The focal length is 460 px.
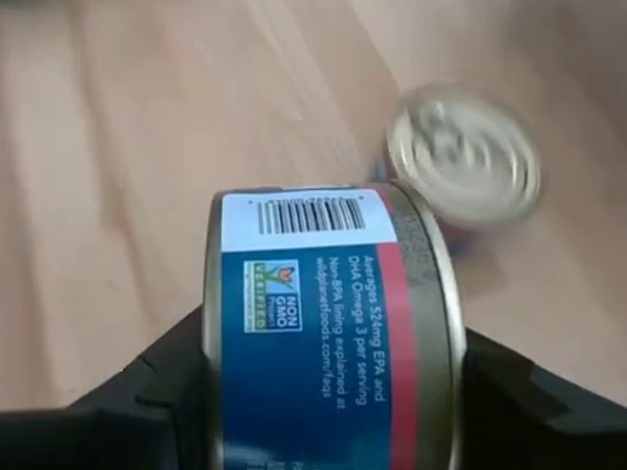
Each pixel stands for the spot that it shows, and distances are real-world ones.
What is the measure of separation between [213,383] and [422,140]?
0.198 meters

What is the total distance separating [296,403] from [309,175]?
0.668ft

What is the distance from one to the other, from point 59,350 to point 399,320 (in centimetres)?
17.8

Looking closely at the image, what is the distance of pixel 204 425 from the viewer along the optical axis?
7.2cm

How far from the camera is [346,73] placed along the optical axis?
313 mm

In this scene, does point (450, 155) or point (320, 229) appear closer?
point (320, 229)

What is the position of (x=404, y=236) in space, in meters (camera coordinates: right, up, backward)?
(0.018, 0.000, -0.091)

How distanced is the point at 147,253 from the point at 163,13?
6.98 inches

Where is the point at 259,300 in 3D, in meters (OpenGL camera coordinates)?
(-0.010, -0.012, -0.080)

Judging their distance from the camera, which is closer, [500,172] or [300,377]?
[300,377]

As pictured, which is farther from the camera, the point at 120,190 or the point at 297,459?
the point at 120,190

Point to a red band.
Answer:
[399, 326]

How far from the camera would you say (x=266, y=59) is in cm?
30.4

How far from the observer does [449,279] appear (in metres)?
0.087

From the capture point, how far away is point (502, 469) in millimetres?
69

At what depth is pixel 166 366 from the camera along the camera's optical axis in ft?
0.227

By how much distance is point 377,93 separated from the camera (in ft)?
1.018

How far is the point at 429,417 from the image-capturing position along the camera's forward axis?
0.258 ft
